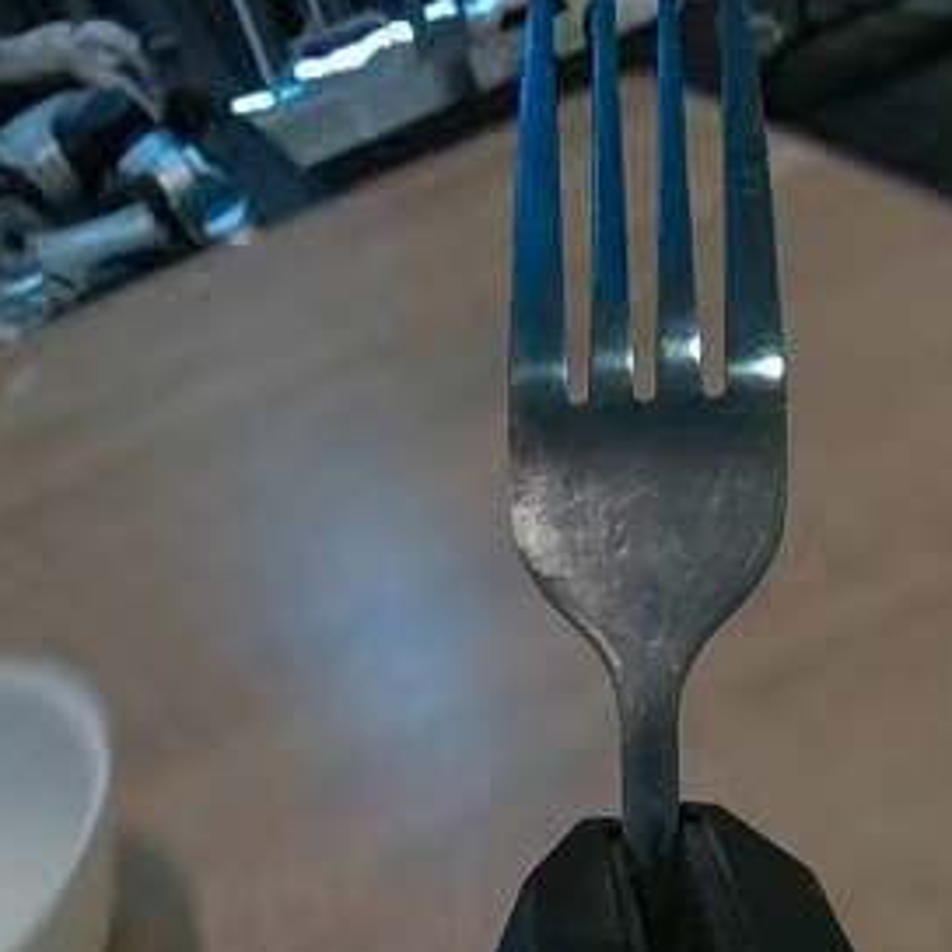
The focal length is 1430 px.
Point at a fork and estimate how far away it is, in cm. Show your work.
Location: (649, 502)
Edge pixels: (509, 419), (782, 410)
Apparent size = sqrt((782 - 509)^2 + (419 - 410)^2) = 273 px
Physical size ≈ 2.3 cm
Depth = focal length * physical size / apparent size = 1430 * 2.3 / 273 = 12.0 cm
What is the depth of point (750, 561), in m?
0.11
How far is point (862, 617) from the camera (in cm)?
31.6
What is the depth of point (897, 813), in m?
0.27
